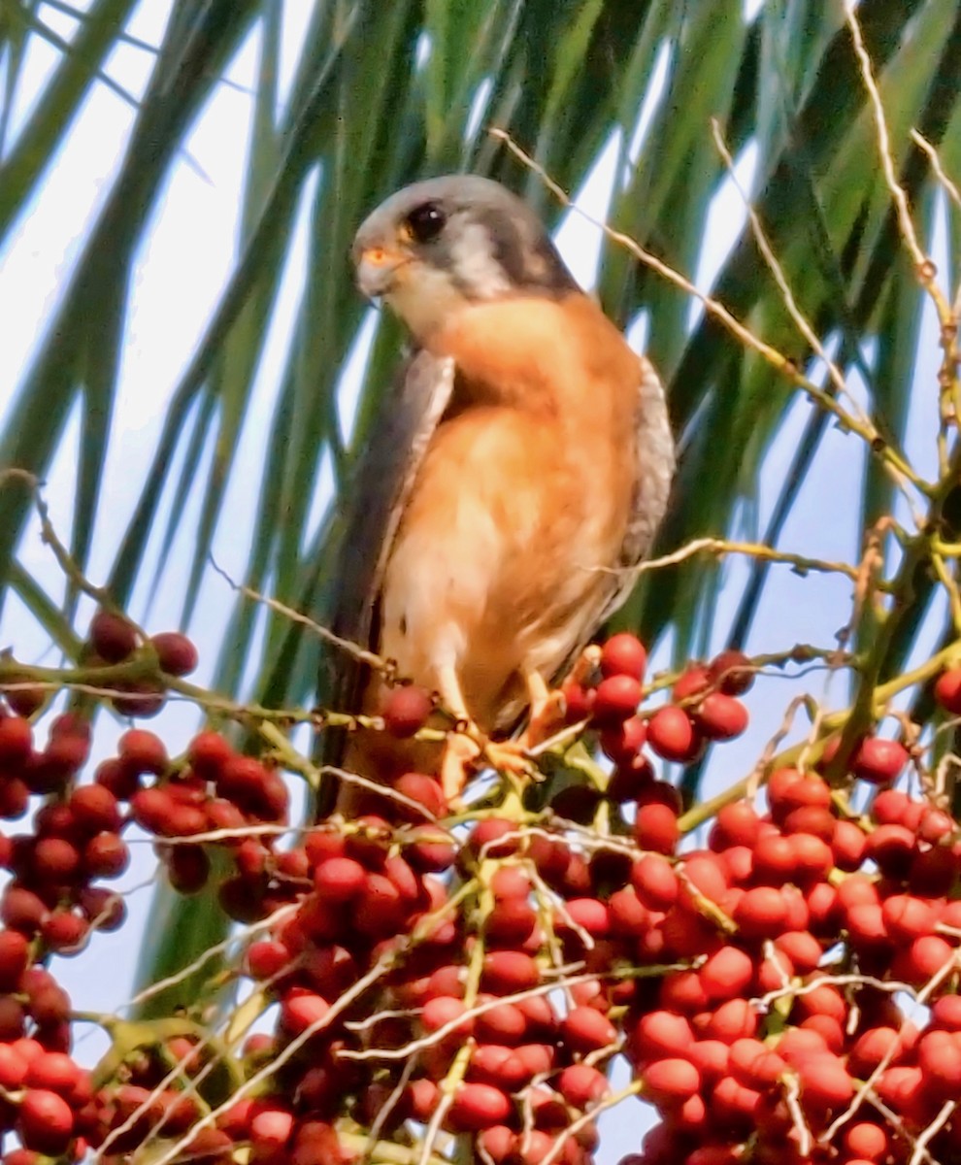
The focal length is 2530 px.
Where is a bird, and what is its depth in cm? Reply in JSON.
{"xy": [488, 482], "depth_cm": 64.9}
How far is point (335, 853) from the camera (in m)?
0.432
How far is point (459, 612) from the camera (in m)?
0.659
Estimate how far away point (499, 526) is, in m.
0.654
